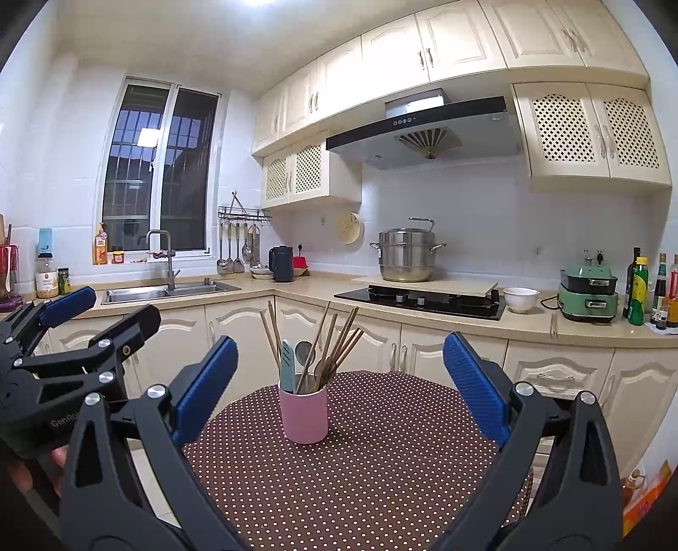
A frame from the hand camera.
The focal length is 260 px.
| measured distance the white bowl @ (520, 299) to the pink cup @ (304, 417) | 835 millimetres. |
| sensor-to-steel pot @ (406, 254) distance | 1147 millimetres. |
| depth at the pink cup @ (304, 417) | 359 millimetres. |
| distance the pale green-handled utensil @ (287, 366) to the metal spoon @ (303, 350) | 91 millimetres. |
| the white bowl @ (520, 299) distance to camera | 785 millimetres. |
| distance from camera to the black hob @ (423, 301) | 987 millimetres. |
